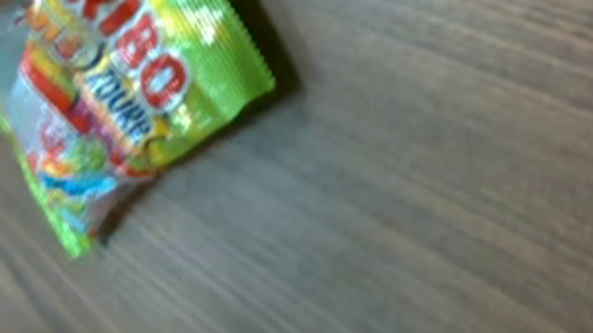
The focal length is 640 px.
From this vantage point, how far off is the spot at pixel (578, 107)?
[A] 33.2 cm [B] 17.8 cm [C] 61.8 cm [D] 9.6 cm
B
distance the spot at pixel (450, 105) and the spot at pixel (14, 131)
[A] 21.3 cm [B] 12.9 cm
A
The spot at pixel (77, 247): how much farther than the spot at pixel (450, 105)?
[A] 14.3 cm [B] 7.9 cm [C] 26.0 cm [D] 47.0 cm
A
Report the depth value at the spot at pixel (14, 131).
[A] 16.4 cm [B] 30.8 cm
B
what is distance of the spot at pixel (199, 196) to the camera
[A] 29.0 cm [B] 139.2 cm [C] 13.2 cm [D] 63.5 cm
A
